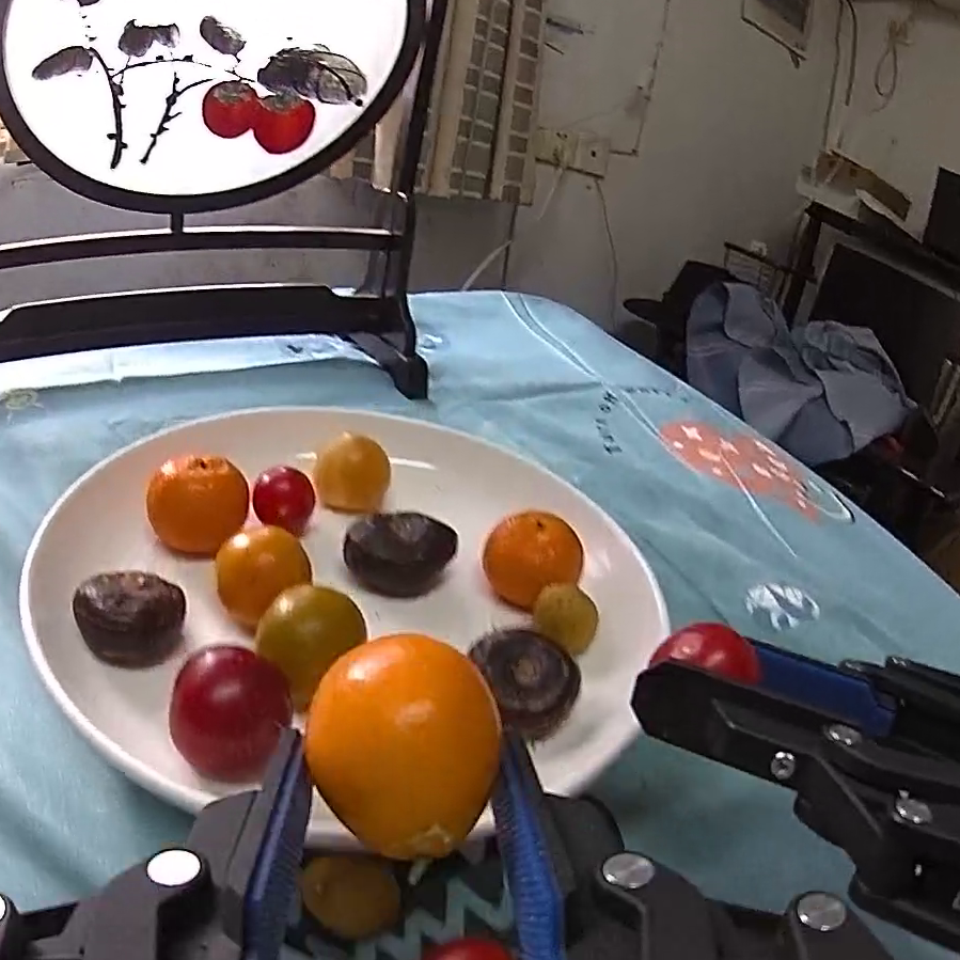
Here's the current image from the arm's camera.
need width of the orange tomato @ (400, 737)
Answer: Around 34 mm
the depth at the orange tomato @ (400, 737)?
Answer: Around 102 mm
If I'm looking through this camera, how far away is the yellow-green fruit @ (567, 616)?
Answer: Around 253 mm
